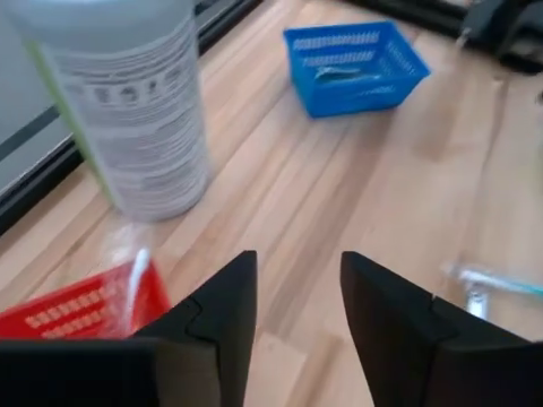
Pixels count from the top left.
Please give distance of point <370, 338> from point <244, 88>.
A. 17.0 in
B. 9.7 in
A.

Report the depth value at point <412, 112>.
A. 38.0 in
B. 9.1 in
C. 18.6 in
C.

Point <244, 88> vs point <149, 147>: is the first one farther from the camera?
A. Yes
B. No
A.

